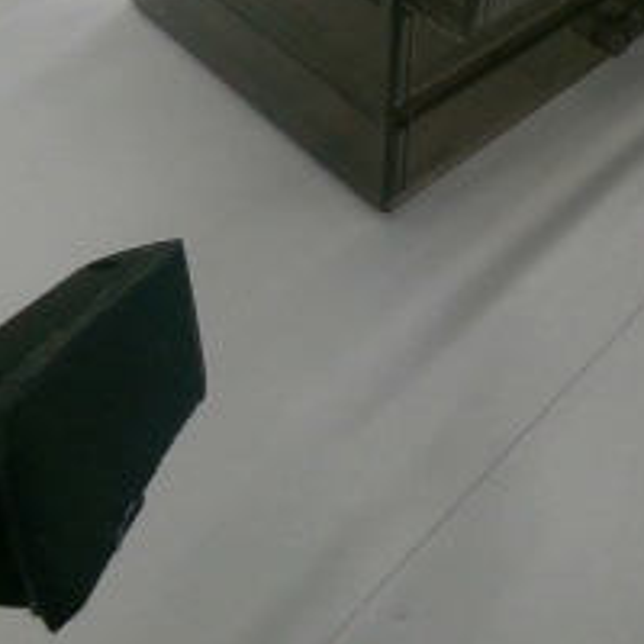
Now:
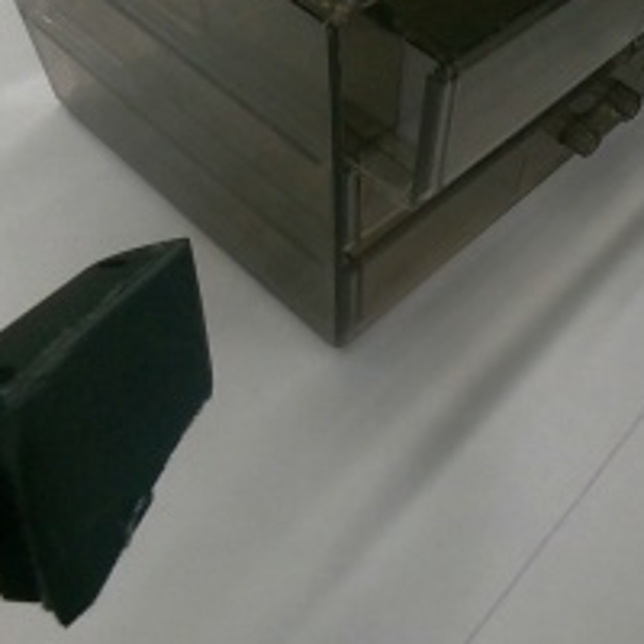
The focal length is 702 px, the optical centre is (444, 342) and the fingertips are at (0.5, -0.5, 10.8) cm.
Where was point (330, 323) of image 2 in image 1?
[377, 185]
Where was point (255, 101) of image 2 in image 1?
out of view
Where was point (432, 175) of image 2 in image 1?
[479, 11]
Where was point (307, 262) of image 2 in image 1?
[360, 122]
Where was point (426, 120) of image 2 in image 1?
out of view
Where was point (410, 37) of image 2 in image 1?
out of view
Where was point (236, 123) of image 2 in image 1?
out of view
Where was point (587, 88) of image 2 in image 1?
out of view
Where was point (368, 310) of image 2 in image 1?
[411, 180]
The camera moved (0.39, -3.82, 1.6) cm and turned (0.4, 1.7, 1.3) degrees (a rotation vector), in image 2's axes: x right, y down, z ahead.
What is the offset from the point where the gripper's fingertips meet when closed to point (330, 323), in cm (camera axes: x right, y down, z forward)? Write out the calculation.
In image 1: (377, 185)
Lens distortion: small
With the camera's turn undone = (377, 185) rotated by (-0.4, -1.7, -1.3) degrees = (353, 191)
Parallax in y = 191 - 323 = -132 px
Pixels from centre = 191 - 342 = -151 px
Depth = (focal length * move down - pixels from centre * move ahead) / parallax = (702 * (-3.82) - (-151) * 1.6) / (-132) = (-2681.64 - (-241.6)) / (-132) = -2440.04 / (-132) = 18.5 cm
Right of the camera = (x - centre x) * depth / focal length = (330 - 444) * 18.5 / 702 = -3.0 cm
Down from the camera = (y - centre y) * depth / focal length = (323 - 342) * 18.5 / 702 = -0.5 cm
Offset = (right, down, depth) - fingertips = (-3.0, -0.5, 18.5) - (0.5, -0.5, 10.8) = (-3.5, 0.0, 7.7) cm
Between the fingers? no
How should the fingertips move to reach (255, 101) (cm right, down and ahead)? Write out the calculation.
In image 1: out of view, so can't triangulate
Depth ≈ 14.1 cm
Right of the camera = (x - centre x) * depth / focal length = (255 - 444) * 14.1 / 702 = -3.8 cm
Down from the camera = (y - centre y) * depth / focal length = (101 - 342) * 14.1 / 702 = -4.8 cm
Offset = (right, down, depth) - fingertips = (-3.8, -4.8, 14.1) - (0.5, -0.5, 10.8) = (-4.3, -4.3, 3.3) cm
Between the fingers? no
